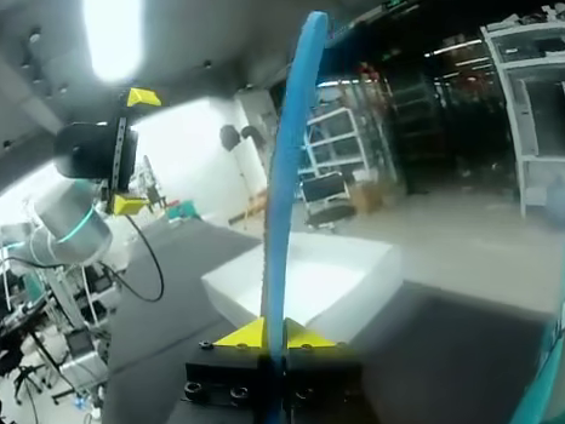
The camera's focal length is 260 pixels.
The point at (224,326) lies at roughly 0.55 m from the camera.
Measured point to point, the point at (395,126) and the point at (220,168) are 3.20 m apart.
Measured point to point, the point at (144,287) and the point at (233,136) are 4.22 m apart.
Seen from the camera, the point at (233,136) lies at a depth of 4.77 m.
